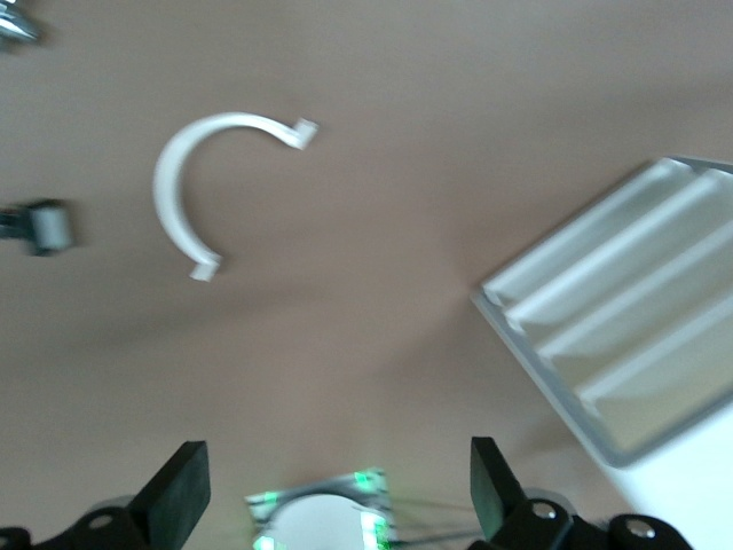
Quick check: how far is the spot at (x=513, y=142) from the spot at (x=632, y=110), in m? Estimated: 0.137 m.
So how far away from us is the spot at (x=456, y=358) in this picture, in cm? Roughly 57.8 cm from the viewpoint.
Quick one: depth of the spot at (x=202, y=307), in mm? About 500 mm.
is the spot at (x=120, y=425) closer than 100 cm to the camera yes
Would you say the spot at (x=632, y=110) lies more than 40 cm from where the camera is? yes
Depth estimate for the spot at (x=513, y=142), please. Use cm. 47.5 cm from the camera.
